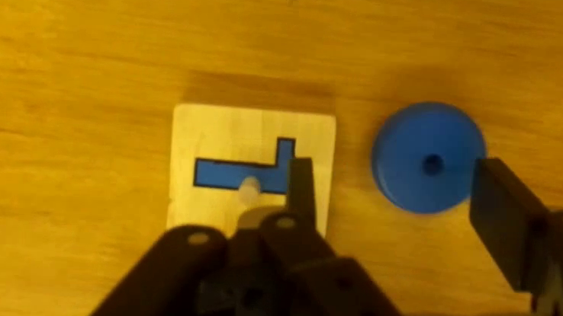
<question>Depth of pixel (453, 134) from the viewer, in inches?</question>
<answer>The depth is 7.2 inches.</answer>
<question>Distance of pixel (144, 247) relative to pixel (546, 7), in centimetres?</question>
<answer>Somewhere around 16.2 centimetres.</answer>
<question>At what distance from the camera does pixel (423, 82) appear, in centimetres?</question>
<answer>Somewhere near 18.9 centimetres.</answer>
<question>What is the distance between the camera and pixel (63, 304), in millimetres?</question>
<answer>213 millimetres, roughly.</answer>
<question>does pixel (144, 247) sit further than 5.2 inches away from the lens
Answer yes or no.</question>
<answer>yes</answer>
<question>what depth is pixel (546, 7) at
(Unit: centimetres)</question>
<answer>18.1 centimetres.</answer>
